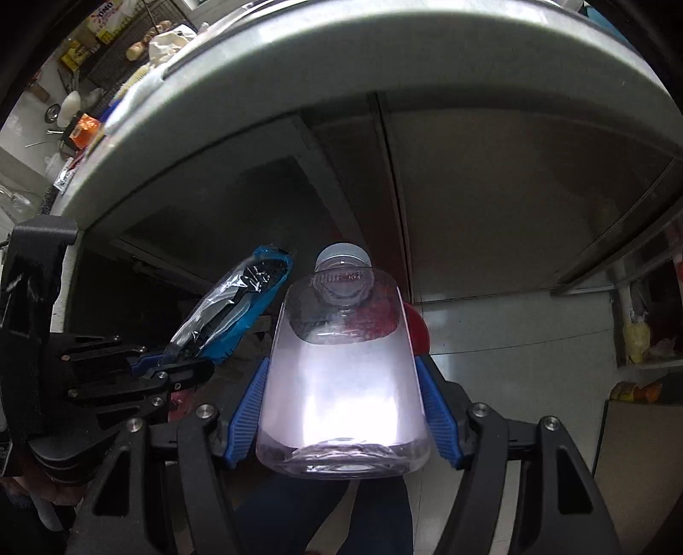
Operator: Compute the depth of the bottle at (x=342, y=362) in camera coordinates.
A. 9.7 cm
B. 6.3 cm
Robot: A
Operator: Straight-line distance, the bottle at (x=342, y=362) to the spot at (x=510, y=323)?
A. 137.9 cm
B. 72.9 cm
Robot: B
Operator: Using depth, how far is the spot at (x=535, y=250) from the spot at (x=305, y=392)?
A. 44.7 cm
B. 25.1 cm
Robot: A
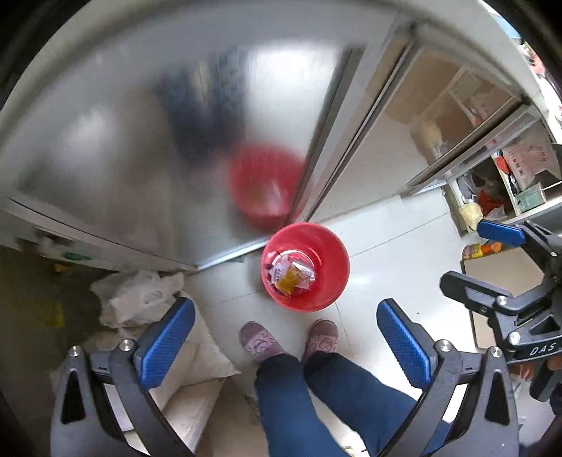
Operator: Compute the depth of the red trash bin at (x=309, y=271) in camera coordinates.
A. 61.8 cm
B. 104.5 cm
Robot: A
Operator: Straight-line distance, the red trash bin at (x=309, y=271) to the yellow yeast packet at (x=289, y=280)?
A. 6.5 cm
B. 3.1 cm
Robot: A
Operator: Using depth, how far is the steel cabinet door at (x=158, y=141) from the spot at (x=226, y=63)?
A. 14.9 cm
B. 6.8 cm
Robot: B
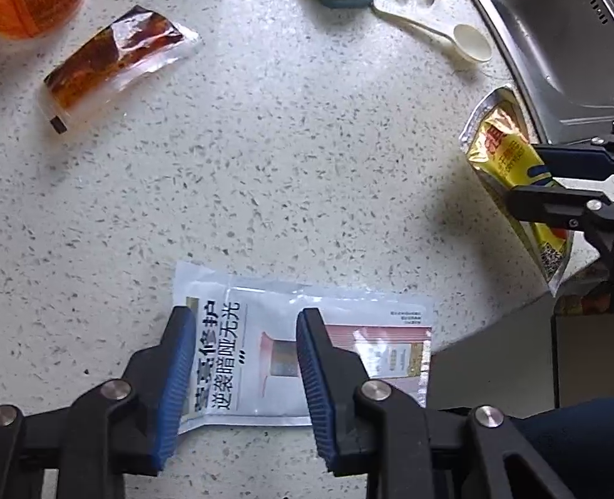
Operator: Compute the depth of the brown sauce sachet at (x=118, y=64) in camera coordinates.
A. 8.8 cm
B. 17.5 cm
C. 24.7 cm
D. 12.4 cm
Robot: D
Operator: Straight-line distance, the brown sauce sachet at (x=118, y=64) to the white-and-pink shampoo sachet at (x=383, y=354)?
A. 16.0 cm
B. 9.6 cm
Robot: A
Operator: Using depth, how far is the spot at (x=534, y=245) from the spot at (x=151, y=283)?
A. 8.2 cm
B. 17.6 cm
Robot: B
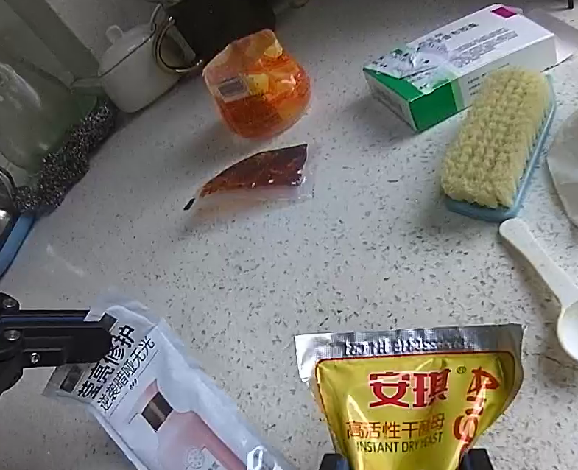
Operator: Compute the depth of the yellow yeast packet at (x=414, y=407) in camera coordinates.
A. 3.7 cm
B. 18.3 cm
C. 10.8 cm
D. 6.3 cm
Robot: C
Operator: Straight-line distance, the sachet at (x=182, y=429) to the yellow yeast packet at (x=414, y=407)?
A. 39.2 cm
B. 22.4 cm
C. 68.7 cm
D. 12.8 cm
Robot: D
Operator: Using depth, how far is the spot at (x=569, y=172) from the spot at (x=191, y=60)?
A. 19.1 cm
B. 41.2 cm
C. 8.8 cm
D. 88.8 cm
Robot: B
